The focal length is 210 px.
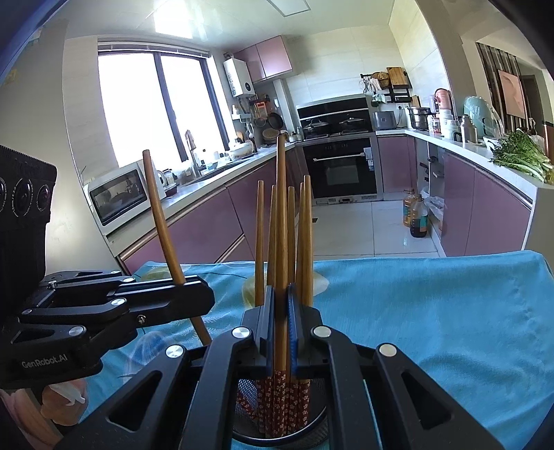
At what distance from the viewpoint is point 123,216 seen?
765 millimetres

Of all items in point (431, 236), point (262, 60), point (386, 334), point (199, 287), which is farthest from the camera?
point (262, 60)

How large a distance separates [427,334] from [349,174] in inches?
89.38

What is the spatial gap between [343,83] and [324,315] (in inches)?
112.06

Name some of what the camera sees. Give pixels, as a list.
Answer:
- holder [311,429]
- tall chopstick [281,207]
- others [259,242]

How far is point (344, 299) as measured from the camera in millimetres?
266

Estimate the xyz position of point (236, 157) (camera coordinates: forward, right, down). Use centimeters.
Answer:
(202.7, -43.0, -83.7)

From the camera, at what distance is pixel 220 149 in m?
2.195

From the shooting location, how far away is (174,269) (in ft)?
0.303

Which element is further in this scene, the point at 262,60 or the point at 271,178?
the point at 262,60

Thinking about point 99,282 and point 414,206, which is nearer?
point 99,282

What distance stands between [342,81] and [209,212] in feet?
7.944

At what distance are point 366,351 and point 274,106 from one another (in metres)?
3.072

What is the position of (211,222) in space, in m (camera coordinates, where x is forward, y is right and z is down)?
(1.036, -0.341, -0.088)

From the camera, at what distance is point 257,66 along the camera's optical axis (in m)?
2.033

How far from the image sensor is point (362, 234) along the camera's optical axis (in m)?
1.754

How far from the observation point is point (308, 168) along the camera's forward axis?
232.0 cm

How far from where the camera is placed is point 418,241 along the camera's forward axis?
4.723 ft
